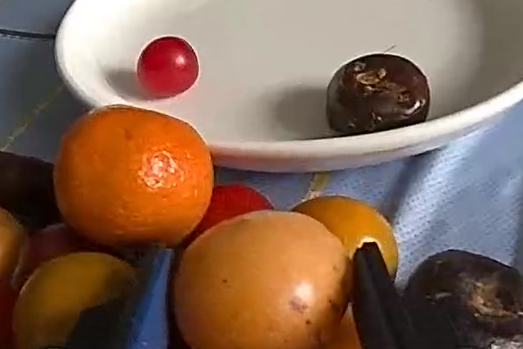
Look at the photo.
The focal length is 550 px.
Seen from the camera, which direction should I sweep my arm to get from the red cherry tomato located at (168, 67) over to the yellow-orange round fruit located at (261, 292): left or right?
right
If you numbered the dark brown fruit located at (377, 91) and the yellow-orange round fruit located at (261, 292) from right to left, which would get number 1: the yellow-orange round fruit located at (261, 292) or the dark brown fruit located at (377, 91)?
the dark brown fruit
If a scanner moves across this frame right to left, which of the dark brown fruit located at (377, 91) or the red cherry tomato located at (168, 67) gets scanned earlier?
the dark brown fruit
